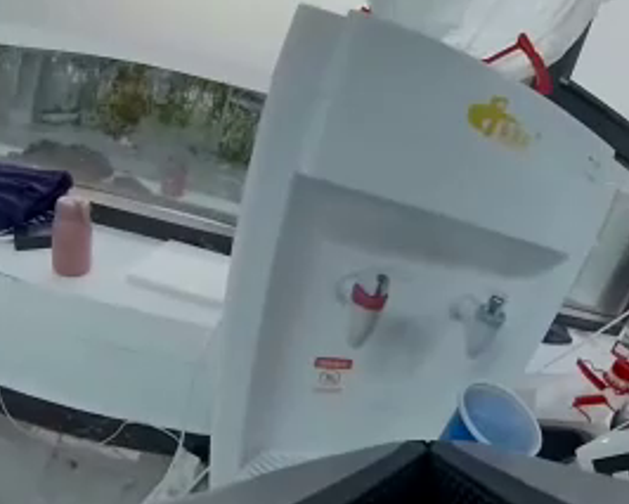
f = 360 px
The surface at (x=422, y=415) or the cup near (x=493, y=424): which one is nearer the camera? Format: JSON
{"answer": "cup near (x=493, y=424)"}
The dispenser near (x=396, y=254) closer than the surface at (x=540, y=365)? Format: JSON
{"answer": true}
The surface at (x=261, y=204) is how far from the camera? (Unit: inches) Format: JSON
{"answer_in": 8.9}
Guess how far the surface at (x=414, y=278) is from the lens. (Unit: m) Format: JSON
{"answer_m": 0.286}
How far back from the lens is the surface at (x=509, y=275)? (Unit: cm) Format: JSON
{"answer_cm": 28.4}
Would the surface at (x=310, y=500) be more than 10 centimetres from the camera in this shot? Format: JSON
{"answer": false}
